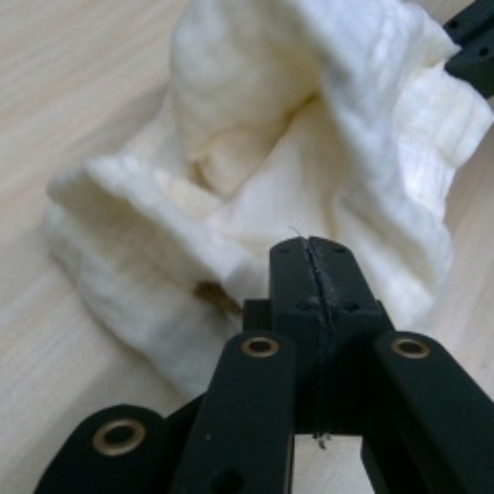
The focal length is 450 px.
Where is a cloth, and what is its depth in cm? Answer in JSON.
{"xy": [313, 130], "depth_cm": 13.3}
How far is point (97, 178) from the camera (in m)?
0.098
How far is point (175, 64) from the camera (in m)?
0.121
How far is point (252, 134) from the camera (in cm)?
13.5
